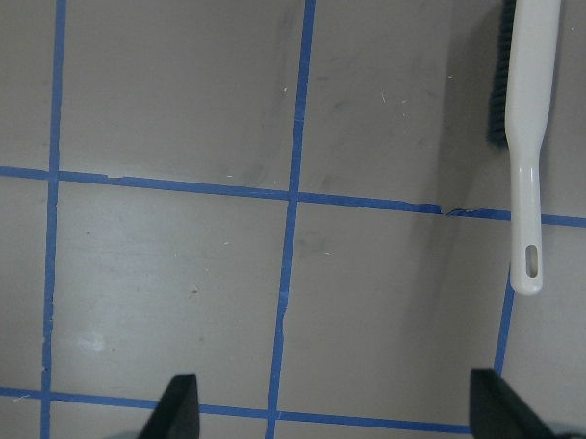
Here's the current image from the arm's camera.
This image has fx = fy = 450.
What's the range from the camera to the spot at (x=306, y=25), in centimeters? Looks like 43.7 cm.
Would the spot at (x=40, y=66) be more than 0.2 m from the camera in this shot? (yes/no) yes
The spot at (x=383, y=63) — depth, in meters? Somewhere near 0.441 m.
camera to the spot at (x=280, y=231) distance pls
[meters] Roughly 0.461 m from the viewpoint.
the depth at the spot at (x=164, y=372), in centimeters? I'd say 48.0 cm.
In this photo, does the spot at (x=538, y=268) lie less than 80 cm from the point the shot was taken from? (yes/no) yes
